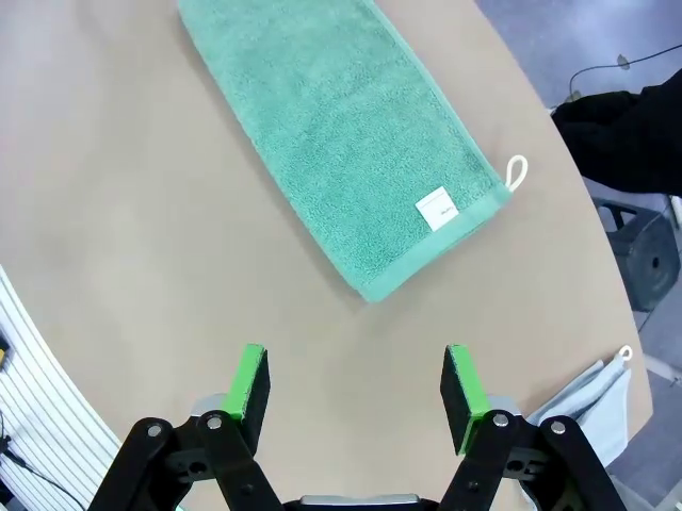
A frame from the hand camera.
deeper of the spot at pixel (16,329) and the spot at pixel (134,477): the spot at pixel (16,329)
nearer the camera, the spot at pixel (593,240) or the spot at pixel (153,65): the spot at pixel (153,65)
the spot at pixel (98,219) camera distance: 32.6 cm
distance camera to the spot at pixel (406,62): 32.8 cm
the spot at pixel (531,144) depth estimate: 35.8 cm
